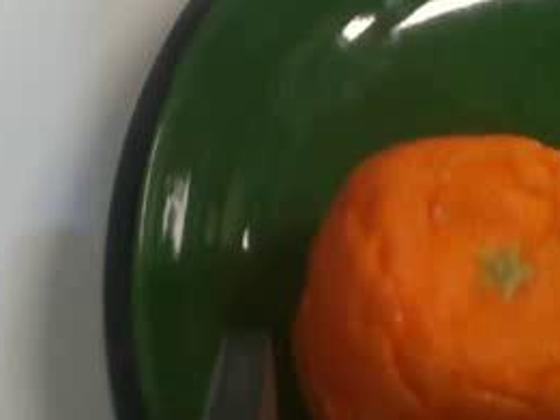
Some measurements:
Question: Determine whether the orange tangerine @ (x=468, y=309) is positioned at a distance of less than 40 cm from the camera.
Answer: Yes

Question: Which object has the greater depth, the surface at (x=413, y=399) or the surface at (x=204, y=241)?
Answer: The surface at (x=204, y=241)

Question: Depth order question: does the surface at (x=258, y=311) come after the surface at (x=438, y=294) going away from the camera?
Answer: Yes

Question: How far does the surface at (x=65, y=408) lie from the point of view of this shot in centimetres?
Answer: 24.8 cm

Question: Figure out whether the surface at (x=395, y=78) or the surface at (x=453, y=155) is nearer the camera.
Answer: The surface at (x=453, y=155)

